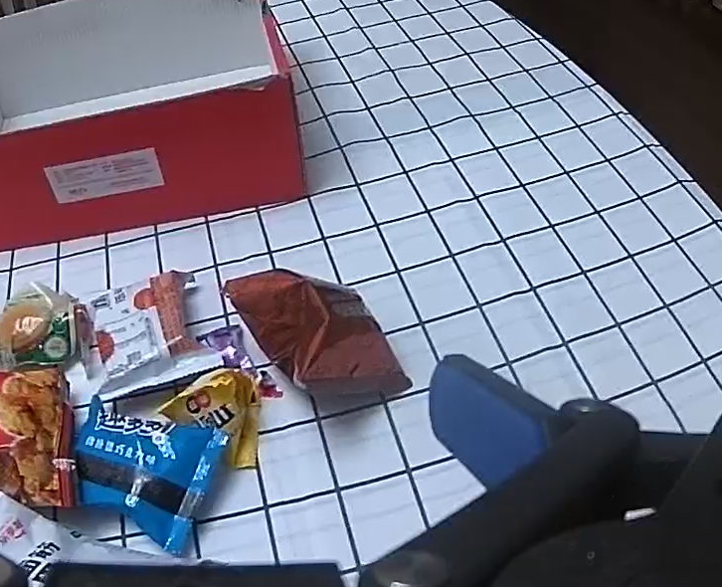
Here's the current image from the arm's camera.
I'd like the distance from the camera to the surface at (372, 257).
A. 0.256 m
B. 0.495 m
B.
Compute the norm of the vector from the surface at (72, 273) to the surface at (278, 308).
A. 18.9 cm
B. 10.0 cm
A.
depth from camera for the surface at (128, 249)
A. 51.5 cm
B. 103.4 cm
A.
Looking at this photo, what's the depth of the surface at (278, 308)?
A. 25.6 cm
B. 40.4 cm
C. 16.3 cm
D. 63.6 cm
B.
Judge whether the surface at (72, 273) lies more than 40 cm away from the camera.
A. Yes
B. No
A.
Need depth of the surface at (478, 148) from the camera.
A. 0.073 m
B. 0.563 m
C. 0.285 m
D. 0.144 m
B.
